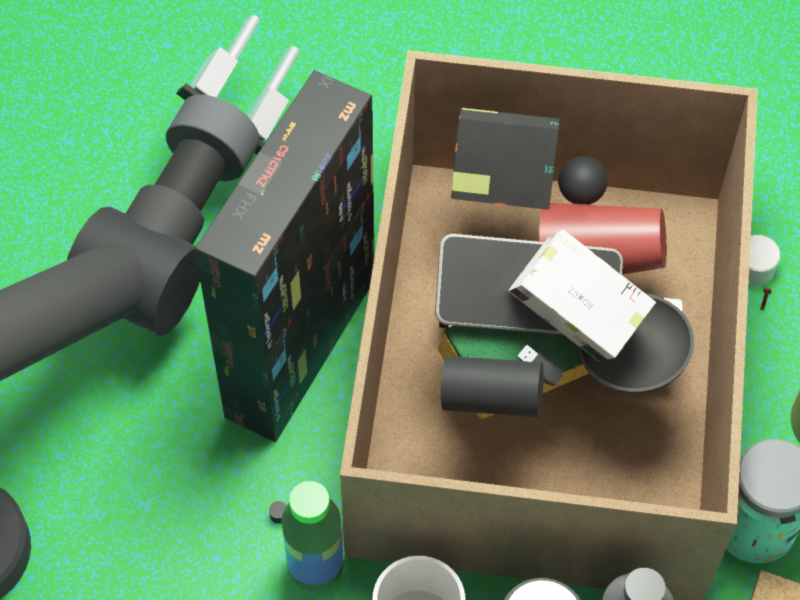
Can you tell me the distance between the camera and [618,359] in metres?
1.547

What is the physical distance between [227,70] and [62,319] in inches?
13.23

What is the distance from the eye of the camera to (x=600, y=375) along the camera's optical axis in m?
1.532

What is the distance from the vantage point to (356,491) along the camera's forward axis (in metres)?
1.447

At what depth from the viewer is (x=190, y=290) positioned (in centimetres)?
160.9

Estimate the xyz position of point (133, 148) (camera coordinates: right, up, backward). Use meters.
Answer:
(-0.251, 0.143, -1.768)

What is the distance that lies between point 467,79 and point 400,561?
426 millimetres

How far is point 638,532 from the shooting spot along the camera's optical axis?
1.445 m

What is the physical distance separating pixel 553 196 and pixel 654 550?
0.401 metres

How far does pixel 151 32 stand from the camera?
1.833 meters

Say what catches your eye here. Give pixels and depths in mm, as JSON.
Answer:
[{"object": "box", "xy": [291, 254], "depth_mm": 1427}, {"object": "cylinder", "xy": [492, 386], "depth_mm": 1469}]

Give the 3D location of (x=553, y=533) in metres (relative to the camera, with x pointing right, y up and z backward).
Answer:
(0.120, -0.183, -1.469)

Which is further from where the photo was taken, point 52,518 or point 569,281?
point 52,518

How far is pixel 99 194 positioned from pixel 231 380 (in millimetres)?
287

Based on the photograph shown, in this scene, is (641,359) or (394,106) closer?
(641,359)

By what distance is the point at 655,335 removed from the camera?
5.100 feet

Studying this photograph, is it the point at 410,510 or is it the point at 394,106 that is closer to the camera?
the point at 410,510

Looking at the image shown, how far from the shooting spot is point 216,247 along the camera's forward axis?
1.379 meters
